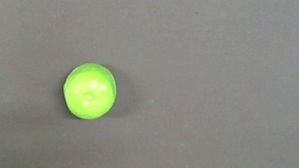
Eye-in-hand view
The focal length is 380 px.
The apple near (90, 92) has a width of 7.5 centimetres.
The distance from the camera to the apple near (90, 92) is 51.3 centimetres.
